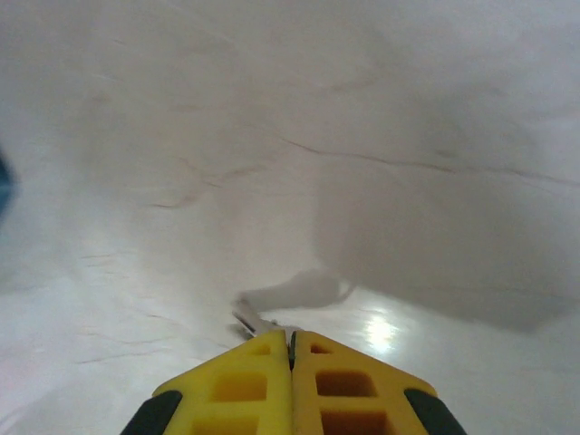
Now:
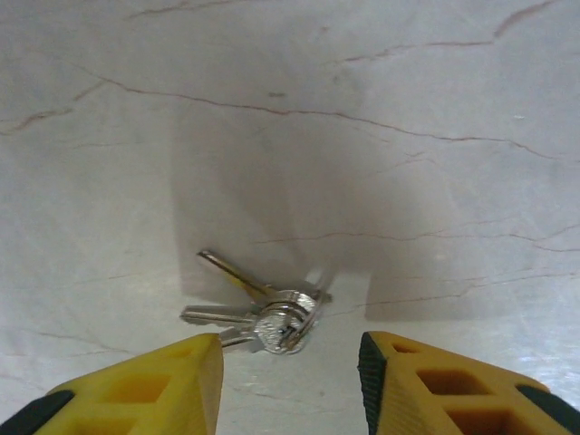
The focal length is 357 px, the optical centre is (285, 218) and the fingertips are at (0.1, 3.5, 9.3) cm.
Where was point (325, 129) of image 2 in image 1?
[494, 184]
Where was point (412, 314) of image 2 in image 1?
out of view
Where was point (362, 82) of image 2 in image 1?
[538, 139]
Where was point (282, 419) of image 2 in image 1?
out of view
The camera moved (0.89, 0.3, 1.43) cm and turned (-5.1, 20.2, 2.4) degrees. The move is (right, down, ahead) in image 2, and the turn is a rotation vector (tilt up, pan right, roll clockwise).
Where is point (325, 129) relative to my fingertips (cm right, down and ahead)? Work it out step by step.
Same point in image 1: (494, 184)
Lens distortion: small, but the parallax is too slight for a reliable depth
Depth ≈ 8.6 cm
Right of the camera = (x - centre x) × depth / focal length = (325 - 285) × 8.6 / 357 = 1.0 cm
Down from the camera = (y - centre y) × depth / focal length = (129 - 218) × 8.6 / 357 = -2.1 cm
Offset = (right, down, depth) - fingertips = (1.0, -2.1, 8.6) - (0.1, 3.5, 9.3) = (0.9, -5.6, -0.7) cm
Would the fingertips close on that exact spot? no
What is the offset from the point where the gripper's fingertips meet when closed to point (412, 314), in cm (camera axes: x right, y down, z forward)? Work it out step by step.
Same point in image 1: out of view, so can't triangulate
Depth ≈ 10.1 cm
Right of the camera = (x - centre x) × depth / focal length = (412 - 285) × 10.1 / 357 = 3.6 cm
Down from the camera = (y - centre y) × depth / focal length = (314 - 218) × 10.1 / 357 = 2.7 cm
Offset = (right, down, depth) - fingertips = (3.6, 2.7, 10.1) - (0.1, 3.5, 9.3) = (3.5, -0.8, 0.8) cm
Would the fingertips close on that exact spot? maybe
